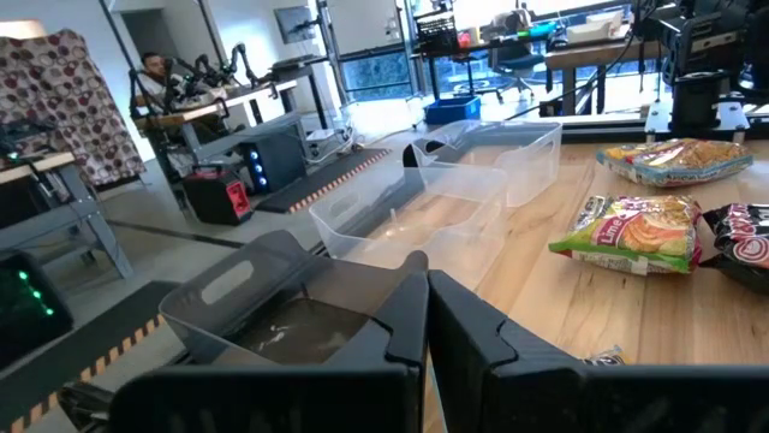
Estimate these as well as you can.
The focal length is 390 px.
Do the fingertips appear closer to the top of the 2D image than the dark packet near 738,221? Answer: no
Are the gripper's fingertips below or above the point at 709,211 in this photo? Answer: below
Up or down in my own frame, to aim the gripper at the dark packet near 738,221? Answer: down
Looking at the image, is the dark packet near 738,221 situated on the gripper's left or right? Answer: right
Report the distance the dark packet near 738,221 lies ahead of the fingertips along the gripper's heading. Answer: 19.6 cm
